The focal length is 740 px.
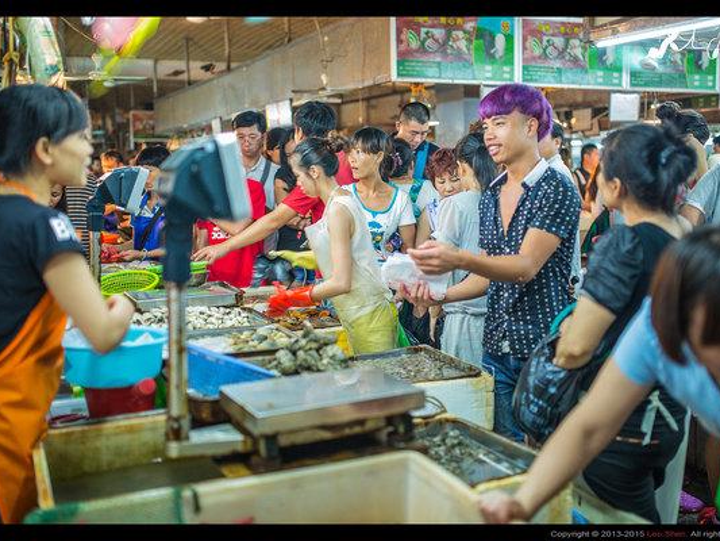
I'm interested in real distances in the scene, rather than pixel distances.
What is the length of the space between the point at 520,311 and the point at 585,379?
76 centimetres

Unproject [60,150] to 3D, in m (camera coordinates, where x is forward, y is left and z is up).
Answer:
(2.01, 0.81, 0.32)

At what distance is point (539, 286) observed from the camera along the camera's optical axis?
296cm

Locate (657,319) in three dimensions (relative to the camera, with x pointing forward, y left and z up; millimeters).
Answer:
(1503, -609, -101)

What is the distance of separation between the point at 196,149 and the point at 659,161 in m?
1.32

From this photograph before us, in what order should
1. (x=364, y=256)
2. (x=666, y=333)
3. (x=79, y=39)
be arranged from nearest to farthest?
(x=666, y=333), (x=364, y=256), (x=79, y=39)

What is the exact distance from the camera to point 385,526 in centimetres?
163

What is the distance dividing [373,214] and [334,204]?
84cm

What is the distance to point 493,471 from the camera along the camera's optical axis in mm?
1943

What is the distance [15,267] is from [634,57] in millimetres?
8876

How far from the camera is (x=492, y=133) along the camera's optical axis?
3.02 m

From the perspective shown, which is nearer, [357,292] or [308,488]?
[308,488]

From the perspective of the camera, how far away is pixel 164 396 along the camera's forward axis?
2.64 m

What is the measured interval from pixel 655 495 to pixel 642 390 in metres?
1.02

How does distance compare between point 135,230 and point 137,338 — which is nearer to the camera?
point 137,338

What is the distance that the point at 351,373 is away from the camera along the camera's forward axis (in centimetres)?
205

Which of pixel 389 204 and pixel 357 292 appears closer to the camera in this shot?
pixel 357 292

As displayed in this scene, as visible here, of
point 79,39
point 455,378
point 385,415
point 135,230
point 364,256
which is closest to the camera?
point 385,415

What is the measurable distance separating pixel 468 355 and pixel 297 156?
1.33 meters

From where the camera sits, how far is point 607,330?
2.15 metres

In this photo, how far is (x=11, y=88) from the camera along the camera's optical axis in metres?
1.98

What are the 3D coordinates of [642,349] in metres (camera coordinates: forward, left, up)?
(1.65, -0.63, -0.18)

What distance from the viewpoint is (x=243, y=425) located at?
1778 millimetres
